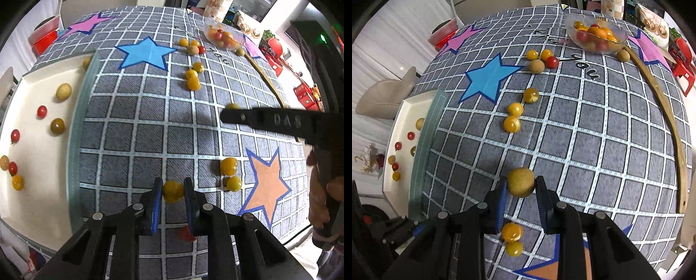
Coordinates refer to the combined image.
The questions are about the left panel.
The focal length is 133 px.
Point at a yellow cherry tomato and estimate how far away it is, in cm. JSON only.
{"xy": [173, 191], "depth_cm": 11.1}
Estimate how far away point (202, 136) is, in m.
0.178
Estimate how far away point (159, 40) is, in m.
0.230
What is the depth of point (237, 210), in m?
0.158
